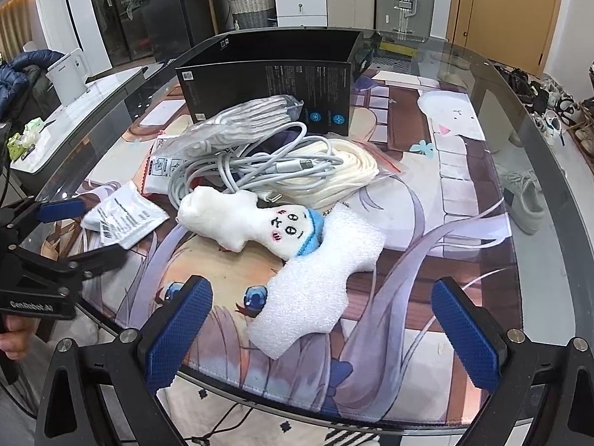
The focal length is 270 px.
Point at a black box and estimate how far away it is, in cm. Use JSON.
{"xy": [315, 65], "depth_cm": 19.2}
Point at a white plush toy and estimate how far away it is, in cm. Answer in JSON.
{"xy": [233, 220], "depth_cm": 14.5}
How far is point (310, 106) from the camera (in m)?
0.223
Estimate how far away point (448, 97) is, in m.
0.295
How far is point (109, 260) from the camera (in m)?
0.137
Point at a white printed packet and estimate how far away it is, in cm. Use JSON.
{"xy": [126, 216], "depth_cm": 17.6}
